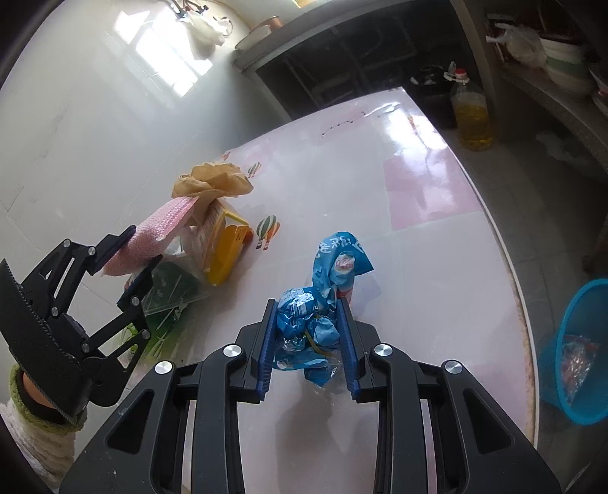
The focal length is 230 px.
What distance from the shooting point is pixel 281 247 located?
0.217 meters

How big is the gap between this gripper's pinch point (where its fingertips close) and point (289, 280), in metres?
0.061

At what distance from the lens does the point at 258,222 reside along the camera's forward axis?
0.272m

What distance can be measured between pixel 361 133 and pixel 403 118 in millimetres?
59

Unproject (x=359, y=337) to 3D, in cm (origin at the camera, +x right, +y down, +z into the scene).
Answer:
(1.9, 3.3, 8.4)

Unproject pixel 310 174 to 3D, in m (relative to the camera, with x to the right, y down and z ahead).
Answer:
(0.000, -0.091, 0.270)

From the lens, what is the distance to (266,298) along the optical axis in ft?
0.619

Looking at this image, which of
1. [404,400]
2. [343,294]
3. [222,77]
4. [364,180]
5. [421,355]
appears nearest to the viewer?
[404,400]

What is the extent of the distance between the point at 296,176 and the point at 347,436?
27.7 centimetres

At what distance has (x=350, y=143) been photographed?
0.268 meters

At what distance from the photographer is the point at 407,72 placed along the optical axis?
2.878 feet

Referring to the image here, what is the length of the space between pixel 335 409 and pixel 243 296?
133mm

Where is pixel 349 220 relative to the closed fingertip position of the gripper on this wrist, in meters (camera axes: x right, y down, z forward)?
(0.030, -0.061, 0.059)

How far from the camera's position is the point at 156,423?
0.124 ft

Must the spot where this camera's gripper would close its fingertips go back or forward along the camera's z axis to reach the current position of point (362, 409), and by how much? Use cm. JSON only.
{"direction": "back", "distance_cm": 3.0}

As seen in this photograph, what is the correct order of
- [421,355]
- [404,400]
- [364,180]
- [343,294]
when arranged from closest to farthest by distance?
1. [404,400]
2. [421,355]
3. [343,294]
4. [364,180]

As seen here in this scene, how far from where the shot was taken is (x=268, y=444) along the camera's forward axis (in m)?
0.108

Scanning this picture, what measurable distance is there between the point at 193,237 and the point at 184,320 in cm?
10.0

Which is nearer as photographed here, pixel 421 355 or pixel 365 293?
pixel 421 355

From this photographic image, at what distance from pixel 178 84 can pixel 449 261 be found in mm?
913

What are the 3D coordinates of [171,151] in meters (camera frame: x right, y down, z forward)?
(-0.409, -0.295, 0.557)

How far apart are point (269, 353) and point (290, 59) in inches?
61.39

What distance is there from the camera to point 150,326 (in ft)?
0.700

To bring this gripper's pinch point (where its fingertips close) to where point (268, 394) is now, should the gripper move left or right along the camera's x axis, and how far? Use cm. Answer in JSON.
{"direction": "left", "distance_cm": 2.9}

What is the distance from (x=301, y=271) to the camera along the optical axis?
0.605 feet

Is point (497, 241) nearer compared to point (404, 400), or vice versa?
point (404, 400)

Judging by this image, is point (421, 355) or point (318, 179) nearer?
point (421, 355)
